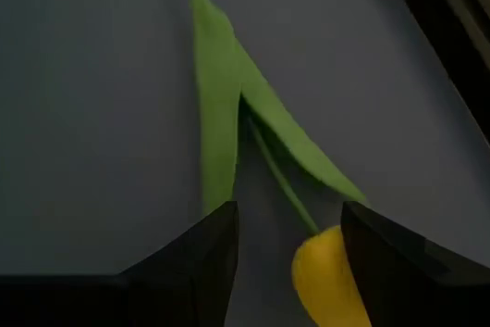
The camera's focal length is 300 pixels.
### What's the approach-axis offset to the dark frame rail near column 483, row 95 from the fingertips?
4 centimeters.

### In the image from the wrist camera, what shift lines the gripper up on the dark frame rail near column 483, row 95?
9 centimeters right / 4 centimeters up.

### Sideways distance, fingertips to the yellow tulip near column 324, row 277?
1 centimeter right.

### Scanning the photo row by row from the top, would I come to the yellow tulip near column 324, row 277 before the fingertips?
No.

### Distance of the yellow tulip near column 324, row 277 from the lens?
10 centimeters.

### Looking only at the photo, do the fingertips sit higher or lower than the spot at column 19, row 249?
The fingertips are higher in the photo.

